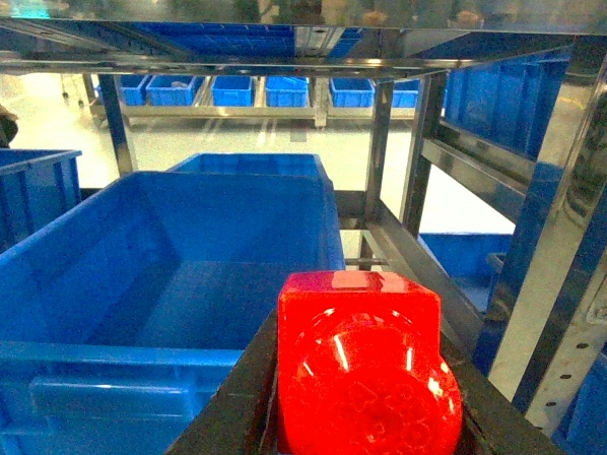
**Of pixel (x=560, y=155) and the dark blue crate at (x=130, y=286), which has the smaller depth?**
pixel (x=560, y=155)

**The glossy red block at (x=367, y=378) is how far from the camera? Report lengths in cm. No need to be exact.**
around 6 centimeters

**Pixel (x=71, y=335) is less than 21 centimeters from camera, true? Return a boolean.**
false

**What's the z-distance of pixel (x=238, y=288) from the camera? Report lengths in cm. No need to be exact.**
around 65 centimeters

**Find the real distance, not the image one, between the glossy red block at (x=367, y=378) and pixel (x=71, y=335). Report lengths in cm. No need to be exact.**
around 50 centimeters

